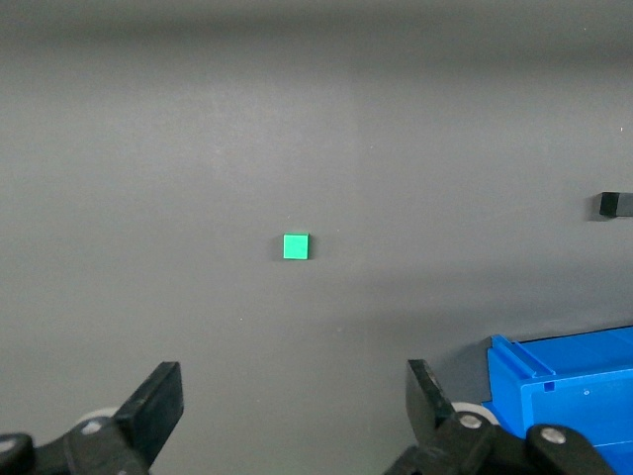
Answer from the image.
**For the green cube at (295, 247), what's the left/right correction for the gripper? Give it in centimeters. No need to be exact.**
3 cm to the left, approximately.

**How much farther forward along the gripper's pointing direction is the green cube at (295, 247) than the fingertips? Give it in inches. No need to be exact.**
16 in from the fingertips.

